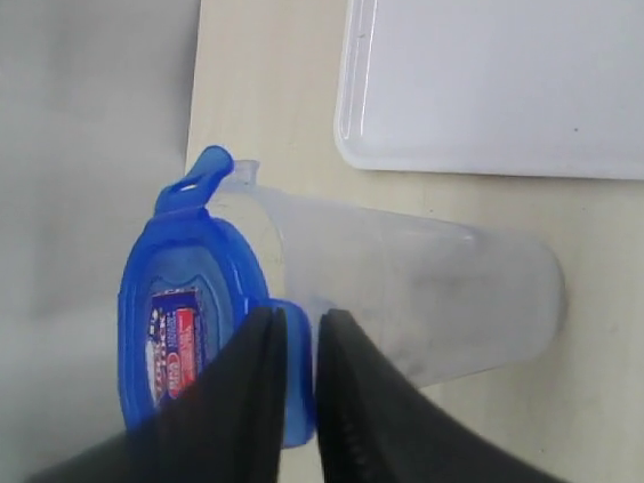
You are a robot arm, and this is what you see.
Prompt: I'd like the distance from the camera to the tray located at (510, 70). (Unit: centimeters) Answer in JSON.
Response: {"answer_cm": 28}

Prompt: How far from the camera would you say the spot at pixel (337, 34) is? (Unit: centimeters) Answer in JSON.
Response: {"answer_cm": 38}

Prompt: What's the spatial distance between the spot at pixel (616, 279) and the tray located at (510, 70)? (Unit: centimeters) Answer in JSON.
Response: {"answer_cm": 11}

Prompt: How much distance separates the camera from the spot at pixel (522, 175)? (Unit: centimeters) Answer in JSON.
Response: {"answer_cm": 27}

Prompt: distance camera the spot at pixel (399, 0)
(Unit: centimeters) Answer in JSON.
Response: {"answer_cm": 34}

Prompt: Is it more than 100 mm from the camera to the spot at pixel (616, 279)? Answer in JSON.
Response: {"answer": true}

